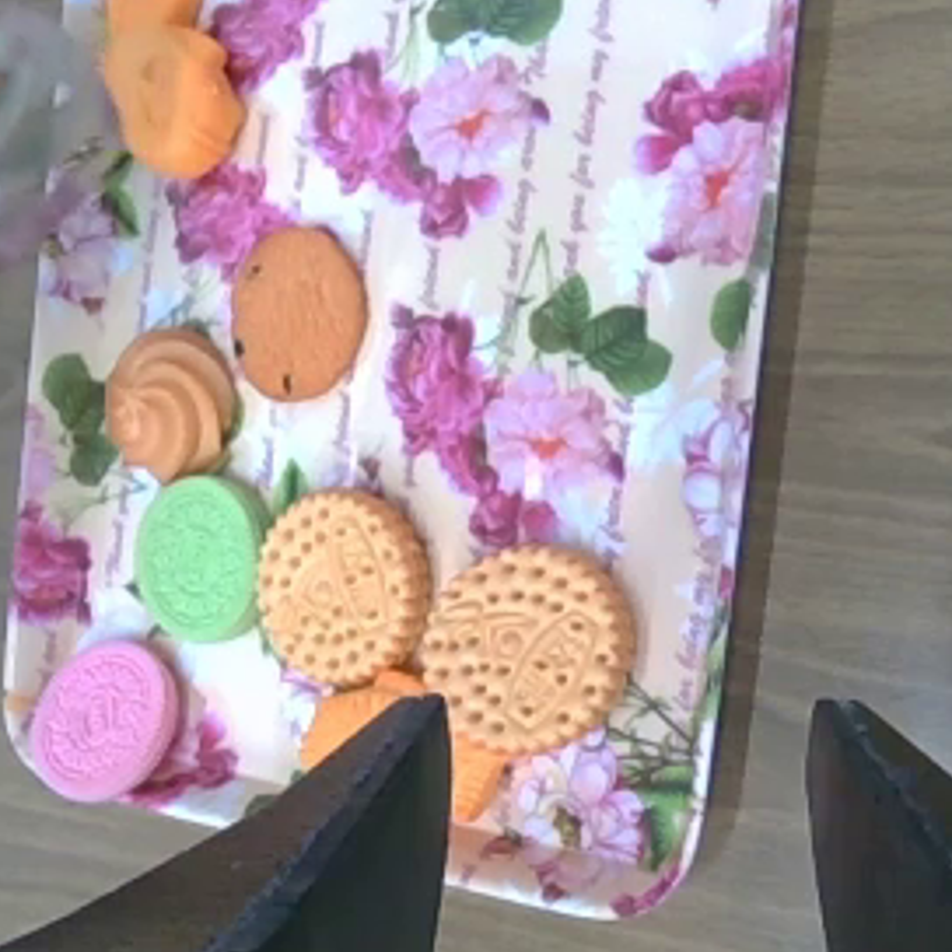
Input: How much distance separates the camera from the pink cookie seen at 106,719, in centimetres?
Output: Around 36.3 cm
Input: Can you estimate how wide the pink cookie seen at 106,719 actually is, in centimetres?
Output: Around 4.4 cm
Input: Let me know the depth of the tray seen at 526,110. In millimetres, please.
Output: Around 320 mm
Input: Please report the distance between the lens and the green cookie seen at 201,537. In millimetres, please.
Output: Around 355 mm
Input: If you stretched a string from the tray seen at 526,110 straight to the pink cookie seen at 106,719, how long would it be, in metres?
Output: Around 0.191 m
